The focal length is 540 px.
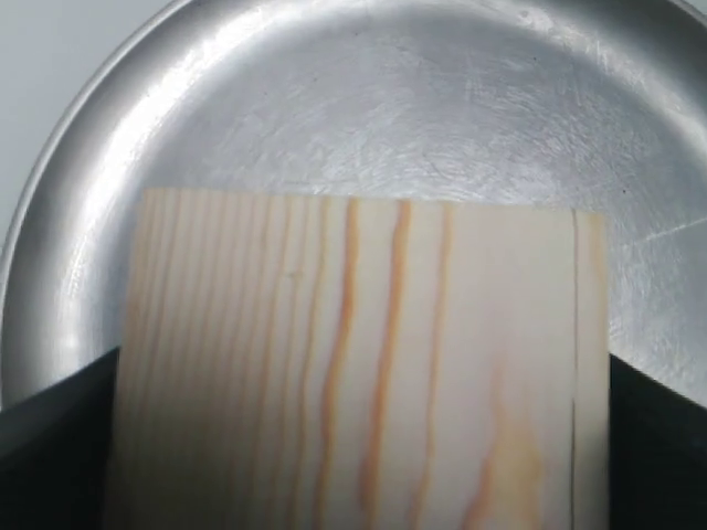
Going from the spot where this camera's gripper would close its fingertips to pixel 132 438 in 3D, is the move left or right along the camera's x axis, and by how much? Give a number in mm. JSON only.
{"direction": "left", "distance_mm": 37}

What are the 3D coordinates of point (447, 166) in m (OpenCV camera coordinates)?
(0.033, -0.026, 0.186)

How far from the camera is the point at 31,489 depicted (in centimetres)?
8.4

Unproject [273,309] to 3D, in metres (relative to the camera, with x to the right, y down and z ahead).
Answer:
(-0.013, 0.011, 0.086)

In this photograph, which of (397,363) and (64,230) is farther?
(64,230)

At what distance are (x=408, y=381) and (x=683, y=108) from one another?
16.0cm

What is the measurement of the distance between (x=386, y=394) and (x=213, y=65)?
0.149m

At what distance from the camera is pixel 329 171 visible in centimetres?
18.6

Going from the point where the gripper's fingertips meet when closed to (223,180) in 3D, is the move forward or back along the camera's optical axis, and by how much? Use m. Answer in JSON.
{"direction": "forward", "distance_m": 0.065}

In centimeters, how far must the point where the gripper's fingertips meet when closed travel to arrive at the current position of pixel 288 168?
9.2

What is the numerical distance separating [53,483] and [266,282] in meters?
0.049

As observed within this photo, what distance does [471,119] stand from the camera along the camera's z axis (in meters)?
0.189

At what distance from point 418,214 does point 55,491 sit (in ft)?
0.248

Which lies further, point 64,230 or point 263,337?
point 64,230

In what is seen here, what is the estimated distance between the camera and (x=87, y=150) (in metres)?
0.180

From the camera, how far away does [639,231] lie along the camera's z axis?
17.9 cm

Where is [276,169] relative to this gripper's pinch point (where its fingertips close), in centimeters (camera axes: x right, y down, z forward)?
(-2.7, -5.9, 6.6)

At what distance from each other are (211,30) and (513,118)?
0.109m

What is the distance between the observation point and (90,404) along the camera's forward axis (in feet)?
0.325

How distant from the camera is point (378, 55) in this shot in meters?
0.195

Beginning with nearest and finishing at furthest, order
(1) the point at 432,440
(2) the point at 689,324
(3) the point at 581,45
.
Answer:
(1) the point at 432,440, (2) the point at 689,324, (3) the point at 581,45

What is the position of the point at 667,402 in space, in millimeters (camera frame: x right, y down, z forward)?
(53, 27, 92)

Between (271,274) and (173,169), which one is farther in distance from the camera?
(173,169)

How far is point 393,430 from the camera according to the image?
8.2cm

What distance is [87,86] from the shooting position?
179 millimetres

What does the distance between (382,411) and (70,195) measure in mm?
141

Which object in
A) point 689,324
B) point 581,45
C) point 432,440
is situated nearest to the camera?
point 432,440
